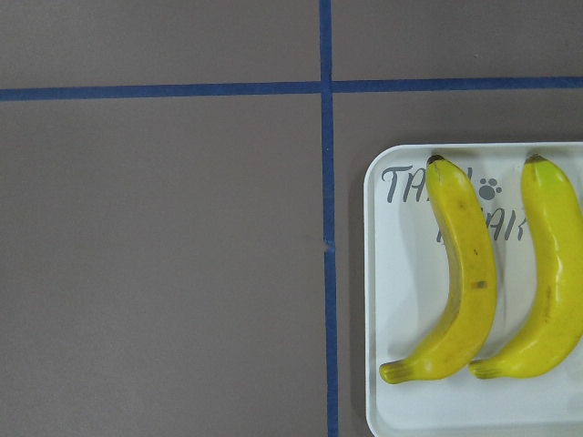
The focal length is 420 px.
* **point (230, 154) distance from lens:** 0.36 metres.
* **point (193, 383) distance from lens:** 0.38 metres.
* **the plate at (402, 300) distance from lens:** 0.37 metres.
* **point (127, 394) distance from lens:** 0.38 metres.
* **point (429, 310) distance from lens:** 0.38 metres.
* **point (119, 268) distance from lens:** 0.37 metres.
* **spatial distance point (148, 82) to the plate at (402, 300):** 0.29 metres.
